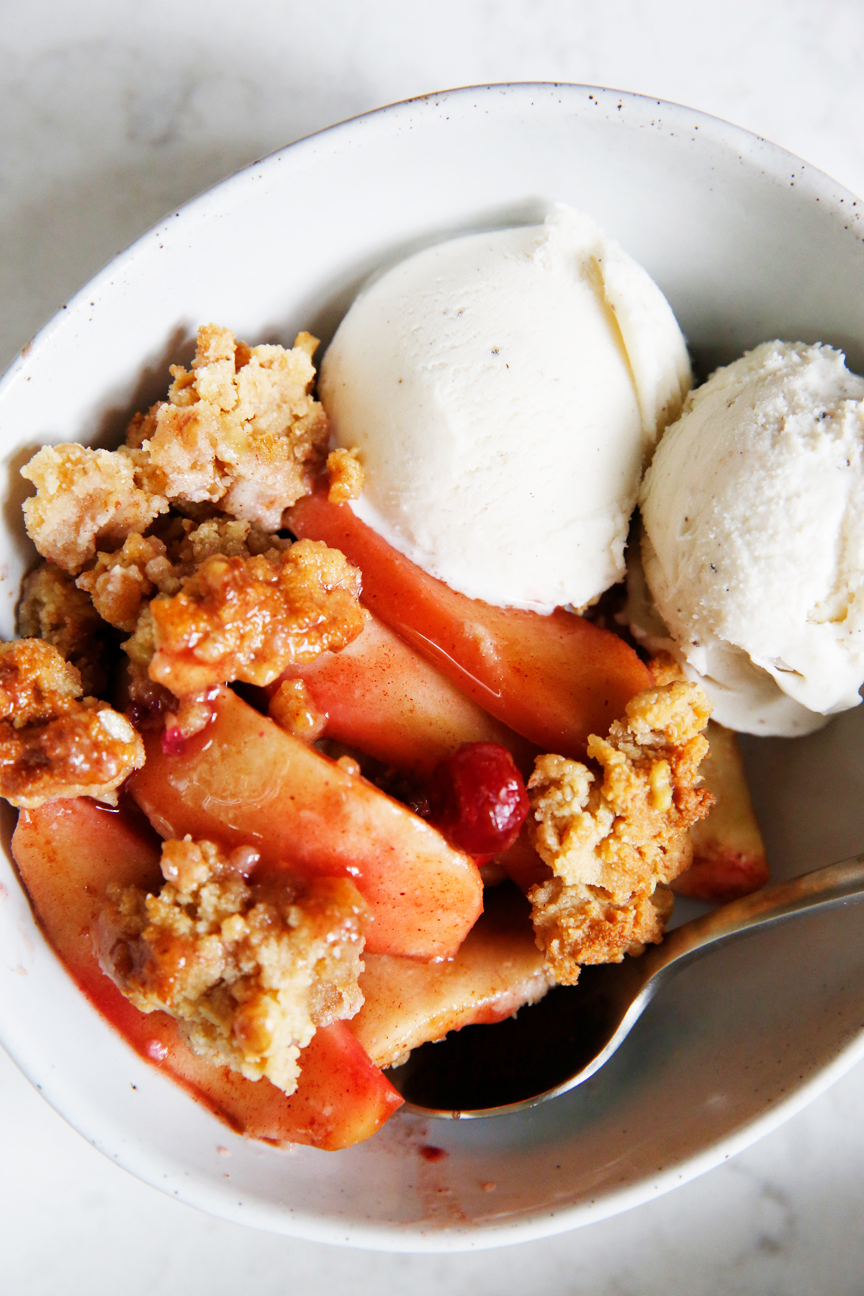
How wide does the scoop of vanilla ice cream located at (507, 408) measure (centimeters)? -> 5
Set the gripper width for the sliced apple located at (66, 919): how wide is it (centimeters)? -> 2
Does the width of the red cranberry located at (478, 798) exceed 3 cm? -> no
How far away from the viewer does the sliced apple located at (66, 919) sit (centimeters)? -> 15
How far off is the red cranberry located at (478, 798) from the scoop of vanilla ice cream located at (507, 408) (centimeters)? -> 5
